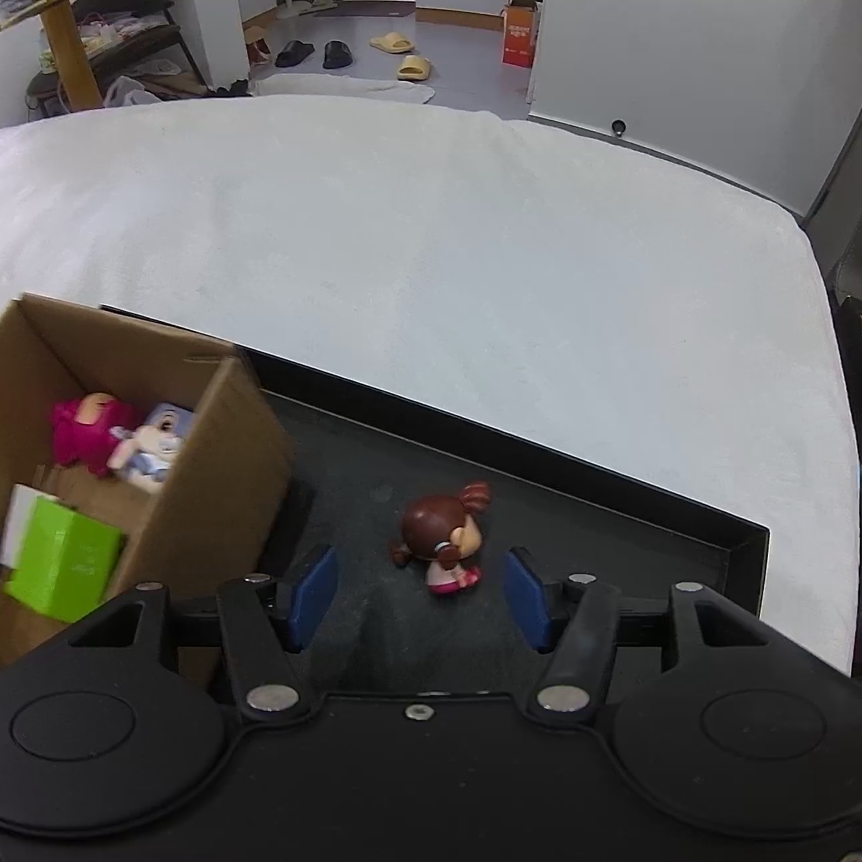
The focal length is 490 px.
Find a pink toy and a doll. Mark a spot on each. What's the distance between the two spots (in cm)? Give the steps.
Pink toy: pixel (82, 426), depth ≈ 21.3 cm
Doll: pixel (439, 531), depth ≈ 20.3 cm
Offset across the image ≈ 19.1 cm
Depth offset = 21.3 - 20.3 = 1.0 cm
Distance = √(offset across the image² + depth offset²) = √(19.1² + 1.0²) = 19.1 cm
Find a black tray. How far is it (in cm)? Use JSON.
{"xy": [373, 450], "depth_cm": 25.2}
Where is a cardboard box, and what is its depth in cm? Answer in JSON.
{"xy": [200, 534], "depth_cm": 16.1}
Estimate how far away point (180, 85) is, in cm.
118.6
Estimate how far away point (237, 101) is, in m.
0.478
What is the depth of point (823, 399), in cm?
26.8
